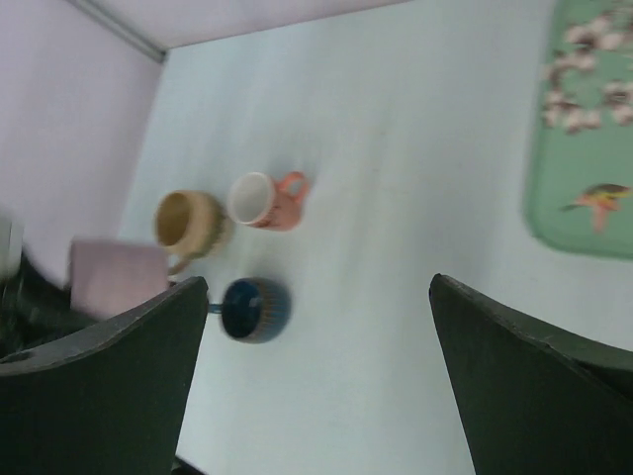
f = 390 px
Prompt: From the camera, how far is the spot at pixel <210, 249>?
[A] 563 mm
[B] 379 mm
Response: A

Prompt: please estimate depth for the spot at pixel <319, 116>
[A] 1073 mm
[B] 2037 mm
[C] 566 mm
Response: C

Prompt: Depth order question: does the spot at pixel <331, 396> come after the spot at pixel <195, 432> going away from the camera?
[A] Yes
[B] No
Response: B

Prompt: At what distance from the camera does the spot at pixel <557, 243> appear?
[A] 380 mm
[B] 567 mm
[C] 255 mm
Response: A

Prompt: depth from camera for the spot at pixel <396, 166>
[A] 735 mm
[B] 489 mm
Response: B

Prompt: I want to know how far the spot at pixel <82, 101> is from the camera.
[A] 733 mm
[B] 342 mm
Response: A

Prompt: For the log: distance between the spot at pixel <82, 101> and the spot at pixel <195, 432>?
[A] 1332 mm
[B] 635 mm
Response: B

